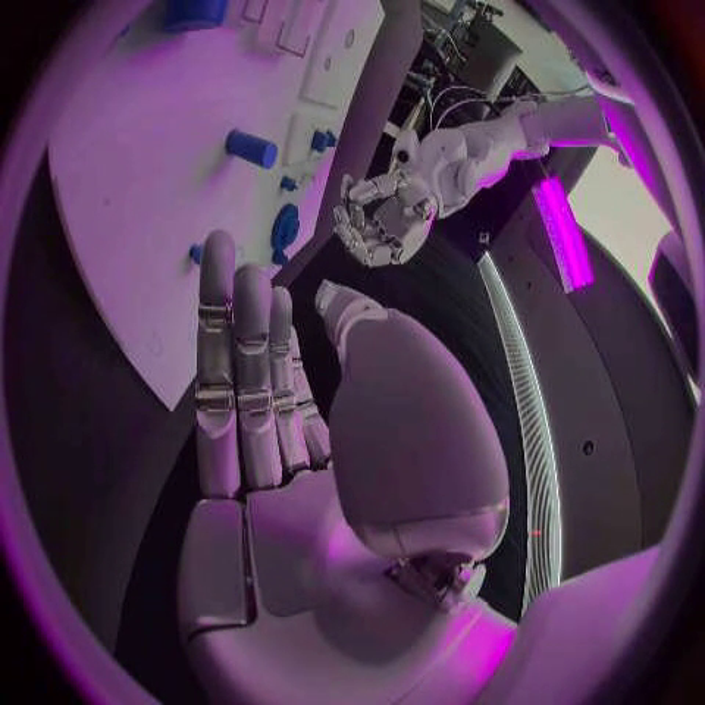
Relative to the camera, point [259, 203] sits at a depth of eighteen centimetres.
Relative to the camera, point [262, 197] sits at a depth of eighteen centimetres.
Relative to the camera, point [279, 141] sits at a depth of sixteen centimetres.
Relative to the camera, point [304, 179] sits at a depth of twenty-six centimetres.
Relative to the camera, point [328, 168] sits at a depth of thirty-one centimetres.
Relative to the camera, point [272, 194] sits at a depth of twenty centimetres.
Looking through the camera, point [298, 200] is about twenty-eight centimetres away.
